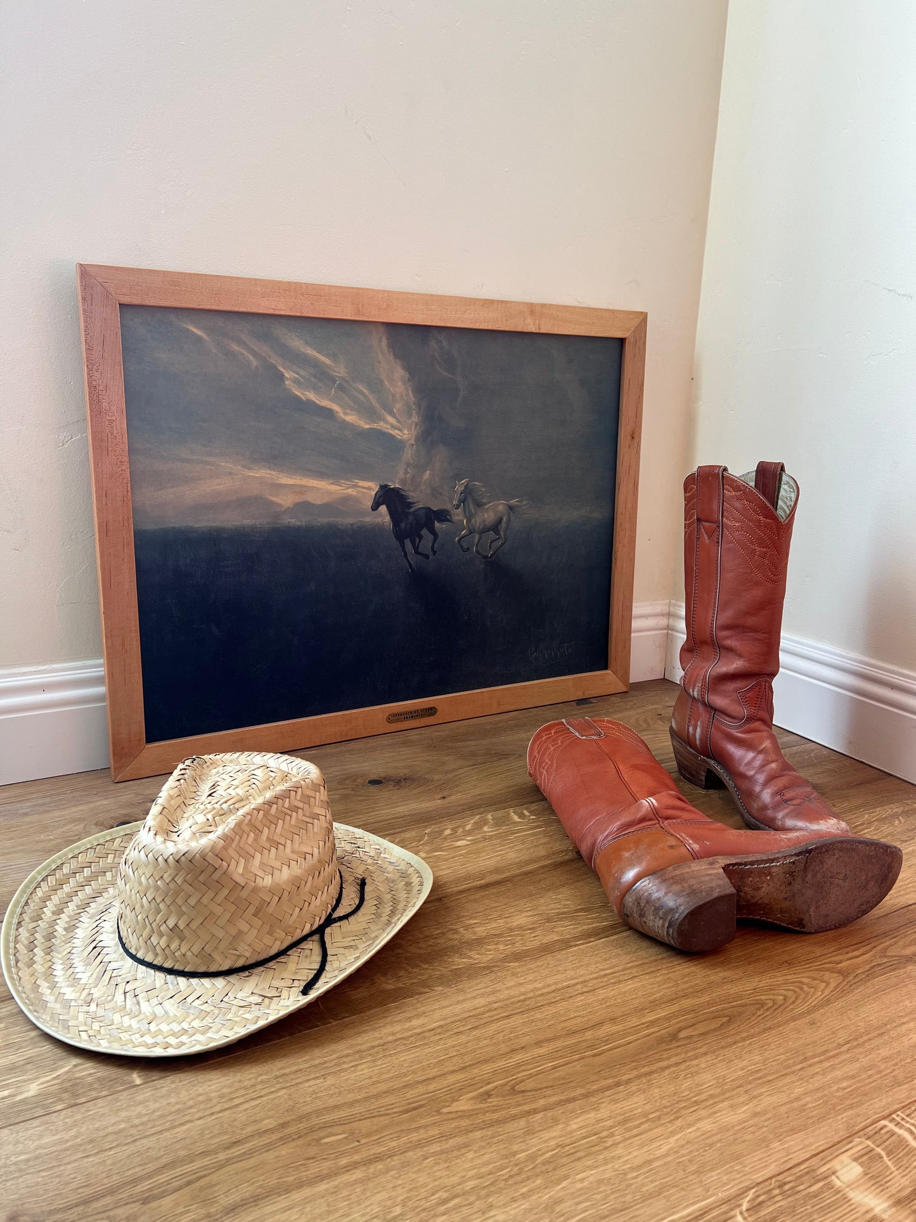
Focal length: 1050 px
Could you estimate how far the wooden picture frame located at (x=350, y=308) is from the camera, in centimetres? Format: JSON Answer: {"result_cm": 121.6}
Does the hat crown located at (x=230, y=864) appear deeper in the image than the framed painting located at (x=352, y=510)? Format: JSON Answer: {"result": false}
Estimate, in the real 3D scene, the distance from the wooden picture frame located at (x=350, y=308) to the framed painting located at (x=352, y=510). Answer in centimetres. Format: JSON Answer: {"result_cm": 23.2}
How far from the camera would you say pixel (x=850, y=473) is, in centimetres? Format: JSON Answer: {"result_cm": 125.0}
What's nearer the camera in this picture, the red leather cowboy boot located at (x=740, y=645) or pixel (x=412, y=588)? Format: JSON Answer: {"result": "red leather cowboy boot located at (x=740, y=645)"}
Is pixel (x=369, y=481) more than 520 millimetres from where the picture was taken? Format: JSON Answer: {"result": true}
